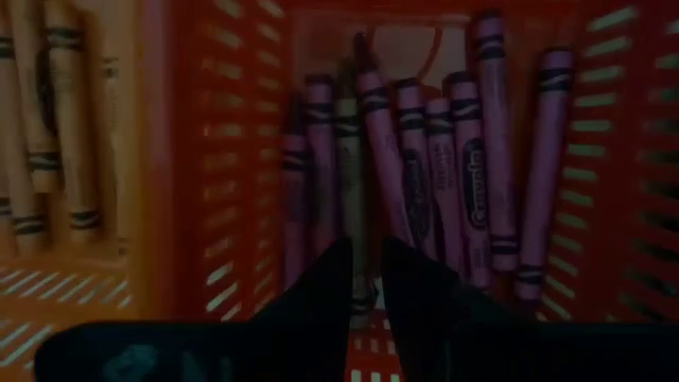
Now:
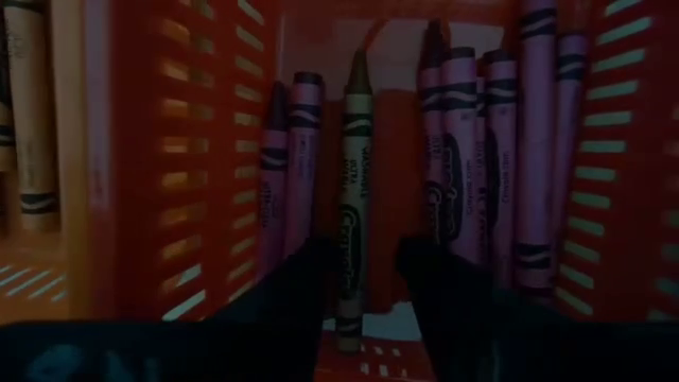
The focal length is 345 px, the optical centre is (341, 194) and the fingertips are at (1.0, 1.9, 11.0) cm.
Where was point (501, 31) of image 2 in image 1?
[464, 52]
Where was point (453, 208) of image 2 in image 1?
[422, 211]
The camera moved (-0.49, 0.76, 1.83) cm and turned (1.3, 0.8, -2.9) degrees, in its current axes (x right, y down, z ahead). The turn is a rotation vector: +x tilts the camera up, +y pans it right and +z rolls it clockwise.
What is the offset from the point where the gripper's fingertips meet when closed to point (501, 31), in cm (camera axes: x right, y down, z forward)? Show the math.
Match in image 1: (464, 52)
Lens distortion: small
Without the rotation = (464, 52) rotated by (-1.3, -0.8, 2.9) degrees = (464, 68)
Disparity in x = 464 − 501 = -37 px
Pixels from centre = 464 − 341 = 123 px
Depth = (focal length × move right − pixels from centre × move ahead) / disparity = (345 × (-0.49) − 123 × 1.83) / (-37) = (-169.05 − 225.09) / (-37) = -394.14 / (-37) = 10.7 cm
Right of the camera = (x − centre x) × depth / focal length = (501 − 341) × 10.7 / 345 = 5.0 cm
Down from the camera = (y − centre y) × depth / focal length = (31 − 194) × 10.7 / 345 = -5.1 cm
Offset = (right, down, depth) − fingertips = (5.0, -5.1, 10.7) − (1.0, 1.9, 11.0) = (4.0, -7.0, -0.3) cm
Would closing now pinch that exact spot? no
